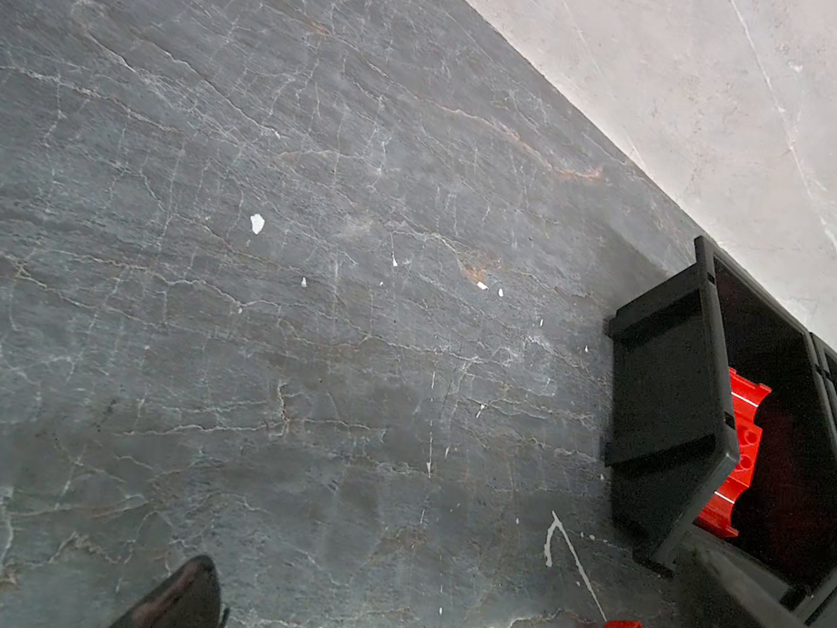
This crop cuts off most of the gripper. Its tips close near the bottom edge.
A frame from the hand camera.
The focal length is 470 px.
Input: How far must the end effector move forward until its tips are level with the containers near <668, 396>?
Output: 6.2 inches.
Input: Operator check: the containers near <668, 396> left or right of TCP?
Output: Right.
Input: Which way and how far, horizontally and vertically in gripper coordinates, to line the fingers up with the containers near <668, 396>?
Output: 4.9 inches to the right, 2.7 inches down.
